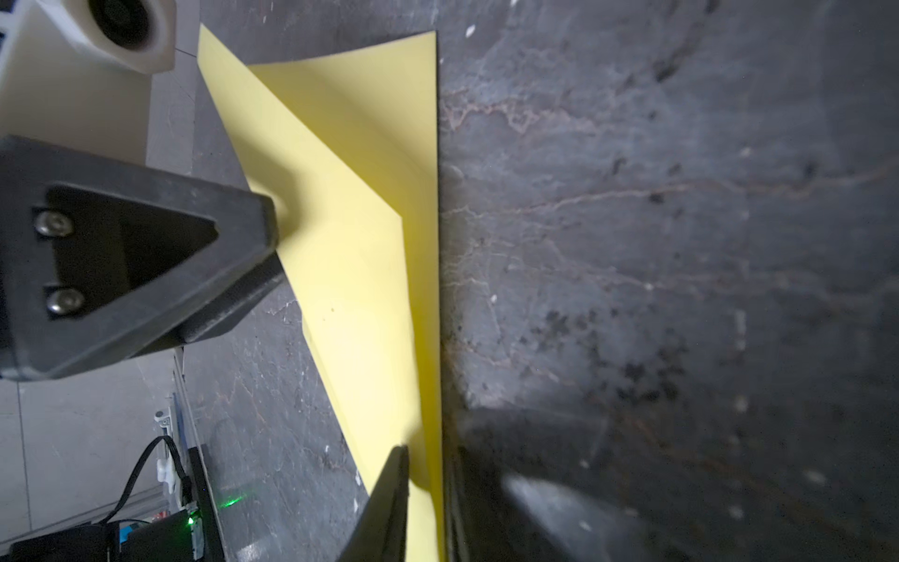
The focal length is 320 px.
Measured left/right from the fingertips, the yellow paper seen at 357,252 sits 23 millimetres to the left.
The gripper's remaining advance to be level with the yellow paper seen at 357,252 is 36 millimetres.
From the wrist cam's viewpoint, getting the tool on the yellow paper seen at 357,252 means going up.
